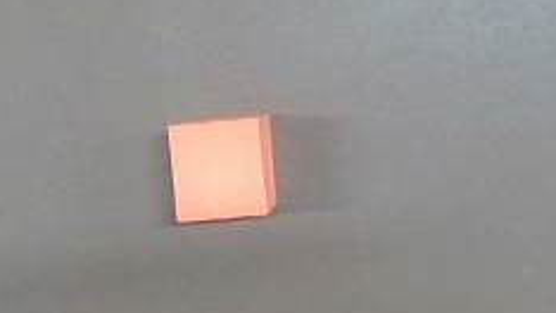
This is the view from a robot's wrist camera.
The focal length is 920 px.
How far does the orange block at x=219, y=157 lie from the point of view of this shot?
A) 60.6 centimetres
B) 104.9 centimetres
A
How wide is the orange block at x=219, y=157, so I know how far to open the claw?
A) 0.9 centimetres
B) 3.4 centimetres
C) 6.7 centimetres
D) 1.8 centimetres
C
